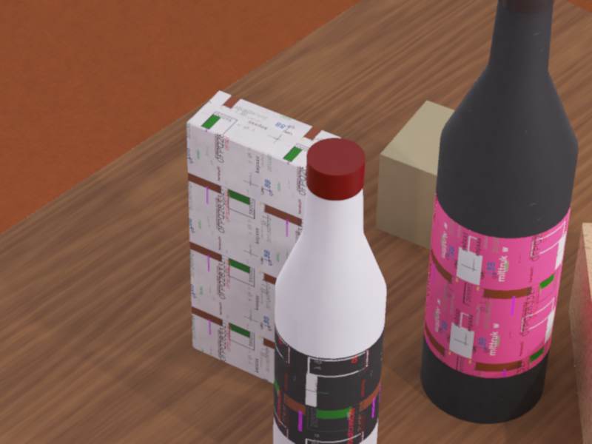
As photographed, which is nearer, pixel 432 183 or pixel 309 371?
pixel 309 371

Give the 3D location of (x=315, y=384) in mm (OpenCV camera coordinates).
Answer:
(11, 88, 1056)

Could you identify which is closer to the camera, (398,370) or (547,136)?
(547,136)

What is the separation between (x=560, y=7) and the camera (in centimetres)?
148.4

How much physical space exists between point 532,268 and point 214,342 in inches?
8.55

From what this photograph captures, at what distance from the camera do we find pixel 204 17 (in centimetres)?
297.9

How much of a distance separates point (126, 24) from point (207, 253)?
185.8cm

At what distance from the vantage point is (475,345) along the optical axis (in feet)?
3.679

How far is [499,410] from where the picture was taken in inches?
45.51

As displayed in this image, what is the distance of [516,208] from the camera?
3.440 feet

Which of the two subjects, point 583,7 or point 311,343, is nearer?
point 311,343

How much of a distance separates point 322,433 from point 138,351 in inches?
6.69

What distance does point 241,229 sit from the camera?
3.658 ft

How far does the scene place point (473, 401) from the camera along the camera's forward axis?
115.2 cm

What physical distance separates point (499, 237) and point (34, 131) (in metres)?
1.777

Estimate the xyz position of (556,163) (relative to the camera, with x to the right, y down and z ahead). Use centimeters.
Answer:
(14.0, -3.1, 104.3)

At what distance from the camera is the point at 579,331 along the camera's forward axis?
3.880 feet
